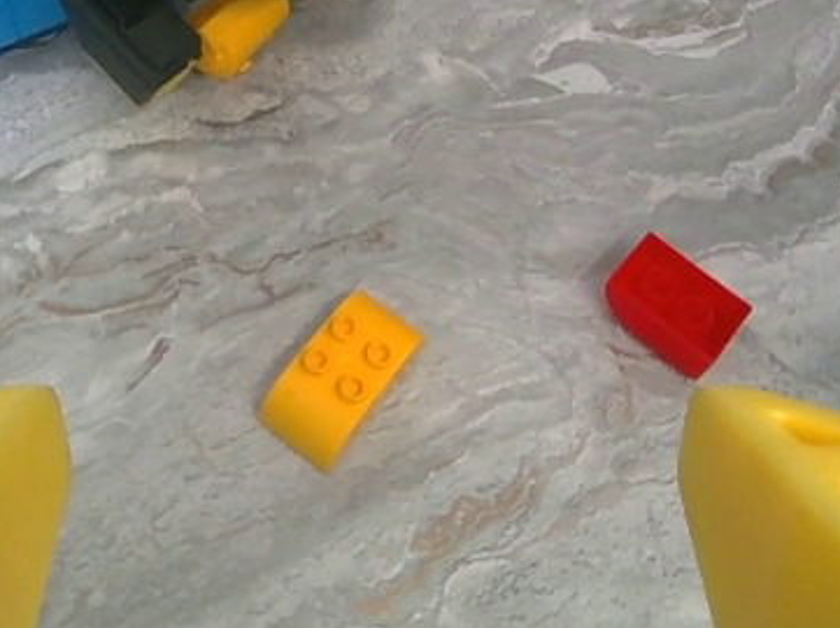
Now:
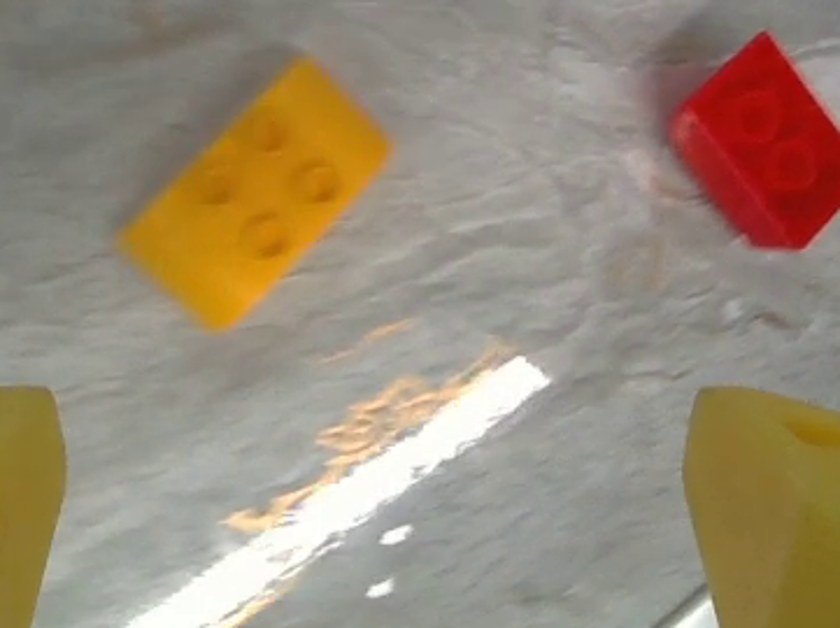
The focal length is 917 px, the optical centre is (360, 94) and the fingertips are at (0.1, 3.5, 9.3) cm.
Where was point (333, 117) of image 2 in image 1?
[385, 319]
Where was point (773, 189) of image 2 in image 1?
[690, 330]
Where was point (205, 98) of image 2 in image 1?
[306, 328]
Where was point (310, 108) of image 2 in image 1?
[369, 313]
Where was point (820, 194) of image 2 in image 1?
[720, 326]
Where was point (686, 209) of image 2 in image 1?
[644, 365]
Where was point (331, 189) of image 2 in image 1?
[389, 357]
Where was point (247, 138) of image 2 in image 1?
[331, 332]
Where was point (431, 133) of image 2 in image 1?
[453, 334]
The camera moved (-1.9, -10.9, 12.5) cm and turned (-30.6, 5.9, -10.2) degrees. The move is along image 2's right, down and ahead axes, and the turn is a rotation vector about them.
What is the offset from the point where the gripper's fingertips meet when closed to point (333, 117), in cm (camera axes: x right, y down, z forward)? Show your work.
Same point in image 1: (385, 319)
Lens distortion: small
With the camera's turn undone = (385, 319) rotated by (30.6, -5.9, 10.2) degrees = (292, -189)
Shift in y = -189 - 117 = -306 px
Pixels from centre = -189 - 94 = -283 px
Depth = (focal length × move down - pixels from centre × move ahead) / shift = (917 × (-10.9) - (-283) × 12.5) / (-306) = (-9995.3 - (-3537.5)) / (-306) = -6457.8 / (-306) = 21.1 cm
Right of the camera = (x - centre x) × depth / focal length = (333 - 360) × 21.1 / 917 = -0.6 cm
Down from the camera = (y - centre y) × depth / focal length = (117 - 94) × 21.1 / 917 = 0.5 cm
From the fingertips = (right, down, depth) - fingertips = (-0.6, 0.5, 21.1) - (0.1, 3.5, 9.3) = (-0.7, -3.0, 11.8) cm
Is that point where the fingertips would close? no
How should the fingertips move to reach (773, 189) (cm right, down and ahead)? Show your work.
Same point in image 1: (690, 330)
Lens distortion: small
With the camera's turn undone = (690, 330) rotated by (30.6, -5.9, 10.2) degrees = (582, -124)
Shift in y = -124 - 189 = -313 px
Pixels from centre = -124 - 94 = -218 px
Depth = (focal length × move down - pixels from centre × move ahead) / shift = (917 × (-10.9) - (-218) × 12.5) / (-313) = (-9995.3 - (-2725)) / (-313) = -7270.3 / (-313) = 23.2 cm
Right of the camera = (x - centre x) × depth / focal length = (773 - 360) × 23.2 / 917 = 10.4 cm
Down from the camera = (y - centre y) × depth / focal length = (189 - 94) × 23.2 / 917 = 2.4 cm
From the fingertips = (right, down, depth) - fingertips = (10.4, 2.4, 23.2) - (0.1, 3.5, 9.3) = (10.3, -1.1, 13.9) cm
Is that point where the fingertips would close? no
